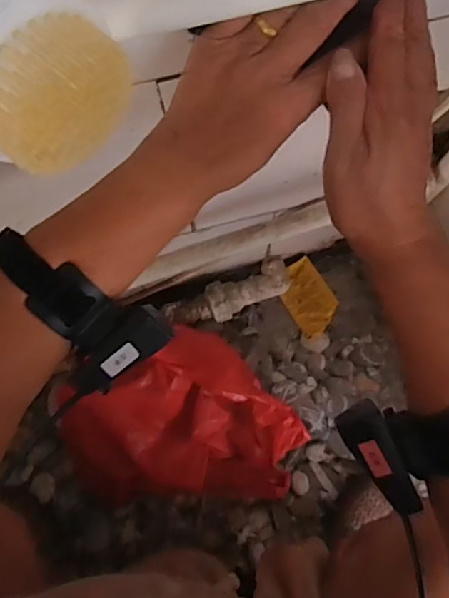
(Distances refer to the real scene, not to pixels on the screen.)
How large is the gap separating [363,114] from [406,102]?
0.089 feet

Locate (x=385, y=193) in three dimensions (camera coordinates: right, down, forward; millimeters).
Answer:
(92, -60, 297)

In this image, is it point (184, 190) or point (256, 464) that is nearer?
point (184, 190)

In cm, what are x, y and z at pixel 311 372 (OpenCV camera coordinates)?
(14.4, 12.0, 87.5)

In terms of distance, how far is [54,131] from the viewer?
208mm

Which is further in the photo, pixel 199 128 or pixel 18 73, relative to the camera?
pixel 199 128

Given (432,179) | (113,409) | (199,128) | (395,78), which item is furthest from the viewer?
(113,409)

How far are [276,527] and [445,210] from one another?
52.2 cm

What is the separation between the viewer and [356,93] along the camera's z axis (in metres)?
0.293

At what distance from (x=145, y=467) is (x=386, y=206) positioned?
604mm

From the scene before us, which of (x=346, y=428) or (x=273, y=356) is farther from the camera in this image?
(x=273, y=356)

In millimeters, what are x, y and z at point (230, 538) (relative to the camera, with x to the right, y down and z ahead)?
(10, 359, 811)

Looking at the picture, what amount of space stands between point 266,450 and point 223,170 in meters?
0.581

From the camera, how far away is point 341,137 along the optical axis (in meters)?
0.298

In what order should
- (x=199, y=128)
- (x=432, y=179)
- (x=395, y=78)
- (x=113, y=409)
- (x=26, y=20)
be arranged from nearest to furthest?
1. (x=26, y=20)
2. (x=395, y=78)
3. (x=199, y=128)
4. (x=432, y=179)
5. (x=113, y=409)

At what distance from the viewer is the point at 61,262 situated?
0.319 meters

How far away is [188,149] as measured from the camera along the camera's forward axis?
327 millimetres

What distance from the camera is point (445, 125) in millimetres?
556

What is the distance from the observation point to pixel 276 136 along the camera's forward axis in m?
0.317

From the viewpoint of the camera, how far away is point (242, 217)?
2.237 feet

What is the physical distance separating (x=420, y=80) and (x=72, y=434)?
2.341 ft

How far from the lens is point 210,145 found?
322mm

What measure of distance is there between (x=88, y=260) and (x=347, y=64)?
188 millimetres
